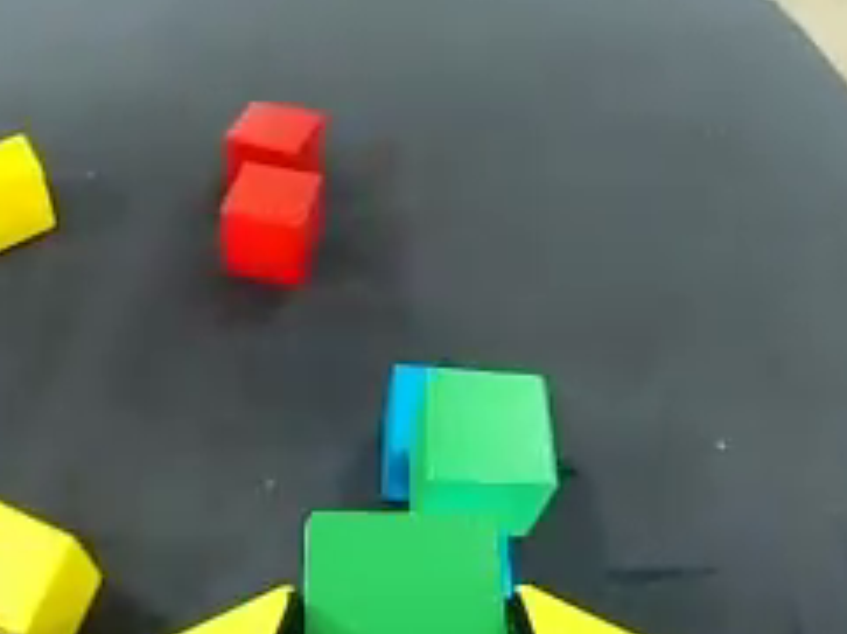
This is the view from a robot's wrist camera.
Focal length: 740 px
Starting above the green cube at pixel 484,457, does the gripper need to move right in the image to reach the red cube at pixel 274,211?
No.
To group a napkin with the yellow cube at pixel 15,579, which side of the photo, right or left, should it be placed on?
Left.
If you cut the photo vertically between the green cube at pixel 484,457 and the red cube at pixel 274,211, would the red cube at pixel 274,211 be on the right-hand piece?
No.
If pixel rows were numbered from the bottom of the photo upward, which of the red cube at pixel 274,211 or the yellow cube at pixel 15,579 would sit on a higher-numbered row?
The red cube.
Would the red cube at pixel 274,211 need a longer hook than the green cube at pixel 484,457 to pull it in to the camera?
Yes.
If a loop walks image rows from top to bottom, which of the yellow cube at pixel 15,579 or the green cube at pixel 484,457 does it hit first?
The green cube.
